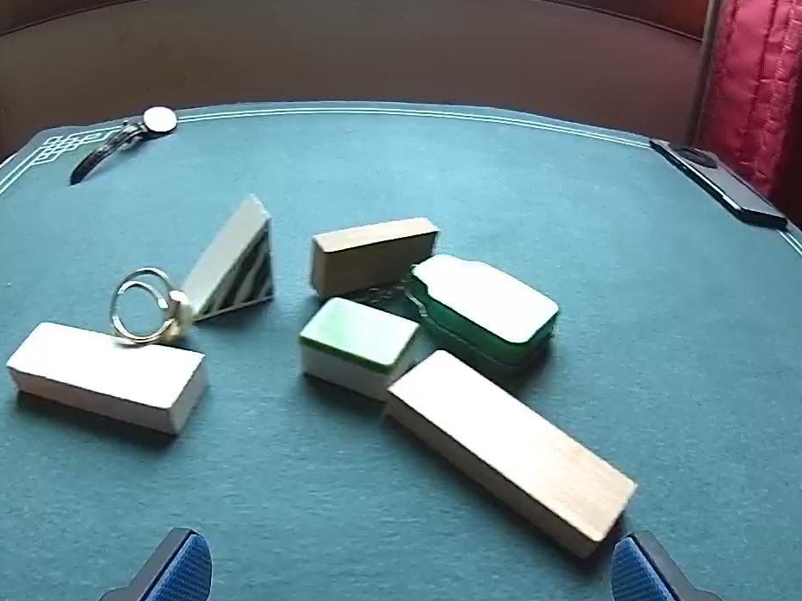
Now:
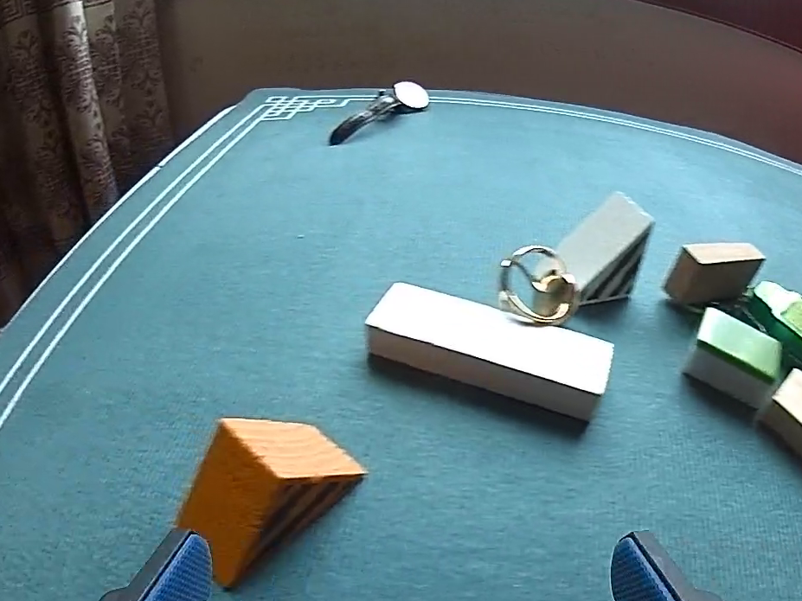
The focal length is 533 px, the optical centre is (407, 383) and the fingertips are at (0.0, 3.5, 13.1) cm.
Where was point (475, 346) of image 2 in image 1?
[74, 374]
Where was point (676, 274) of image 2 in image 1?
[314, 267]
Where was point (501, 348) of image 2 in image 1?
[91, 374]
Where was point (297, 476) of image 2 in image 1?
out of view
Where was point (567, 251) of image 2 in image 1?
[205, 263]
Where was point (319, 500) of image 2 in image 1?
out of view
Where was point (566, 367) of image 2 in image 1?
[142, 384]
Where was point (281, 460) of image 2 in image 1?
out of view
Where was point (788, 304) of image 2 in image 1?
[457, 279]
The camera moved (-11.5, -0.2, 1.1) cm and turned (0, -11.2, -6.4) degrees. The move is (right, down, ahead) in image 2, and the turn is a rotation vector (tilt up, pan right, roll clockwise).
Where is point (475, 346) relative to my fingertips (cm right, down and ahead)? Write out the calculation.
Match in image 1: (74, 374)
Lens distortion: too large to triangulate
Estimated depth ≈ 19.0 cm
Right of the camera = (x − centre x) × depth / focal length = (475 − 407) × 19.0 / 533 = 2.4 cm
Down from the camera = (y − centre y) × depth / focal length = (346 − 383) × 19.0 / 533 = -1.3 cm
Offset = (right, down, depth) − fingertips = (2.4, -1.3, 19.0) − (0.0, 3.5, 13.1) = (2.4, -4.8, 5.9) cm
Between the fingers? no
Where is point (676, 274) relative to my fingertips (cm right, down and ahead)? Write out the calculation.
Match in image 1: (314, 267)
Lens distortion: too large to triangulate
Estimated depth ≈ 22.4 cm
Right of the camera ≈ 12.6 cm
Down from the camera ≈ -5.1 cm
Offset = (right, down, depth) − fingertips = (12.6, -5.1, 22.4) − (0.0, 3.5, 13.1) = (12.6, -8.6, 9.3) cm
Between the fingers? no
